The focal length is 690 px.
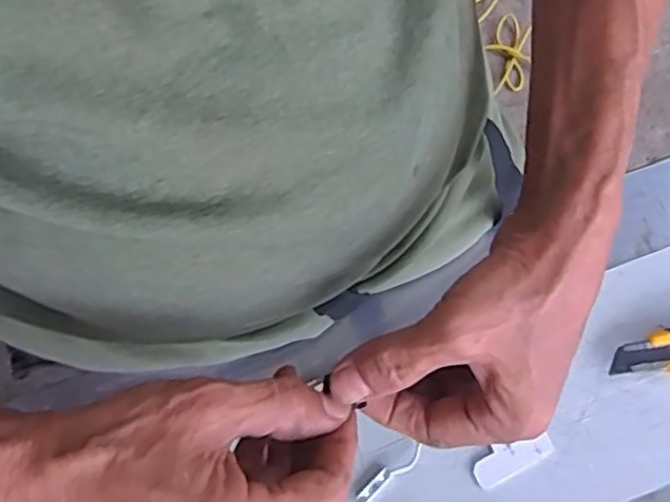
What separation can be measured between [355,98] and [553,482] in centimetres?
28.6

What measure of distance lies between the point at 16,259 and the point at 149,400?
77 millimetres

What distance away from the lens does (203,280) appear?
29.2 centimetres

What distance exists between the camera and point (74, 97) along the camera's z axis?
23.6cm

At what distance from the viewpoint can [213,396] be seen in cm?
28.1

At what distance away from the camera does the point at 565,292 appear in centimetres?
26.9

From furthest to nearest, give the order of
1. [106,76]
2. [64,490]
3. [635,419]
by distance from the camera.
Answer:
[635,419], [64,490], [106,76]

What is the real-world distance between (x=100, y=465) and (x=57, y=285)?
0.078 m

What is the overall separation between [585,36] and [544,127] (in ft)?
0.142

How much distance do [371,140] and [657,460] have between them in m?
0.294

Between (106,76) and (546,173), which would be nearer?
(106,76)

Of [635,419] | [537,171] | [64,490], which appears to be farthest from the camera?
[635,419]

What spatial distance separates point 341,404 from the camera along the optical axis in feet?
1.008

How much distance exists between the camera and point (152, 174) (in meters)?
0.259

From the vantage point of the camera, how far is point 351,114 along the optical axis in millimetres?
267

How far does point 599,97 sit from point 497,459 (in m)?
0.247

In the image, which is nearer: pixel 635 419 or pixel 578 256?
pixel 578 256

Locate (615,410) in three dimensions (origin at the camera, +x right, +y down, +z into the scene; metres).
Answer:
(0.179, 0.103, 0.426)

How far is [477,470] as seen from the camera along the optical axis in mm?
431

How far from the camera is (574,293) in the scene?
27.2cm

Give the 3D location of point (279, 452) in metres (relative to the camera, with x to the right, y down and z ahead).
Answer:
(-0.024, 0.092, 0.330)

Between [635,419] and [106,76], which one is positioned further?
[635,419]

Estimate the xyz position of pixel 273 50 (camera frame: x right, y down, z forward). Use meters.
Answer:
(-0.021, -0.072, 0.249)
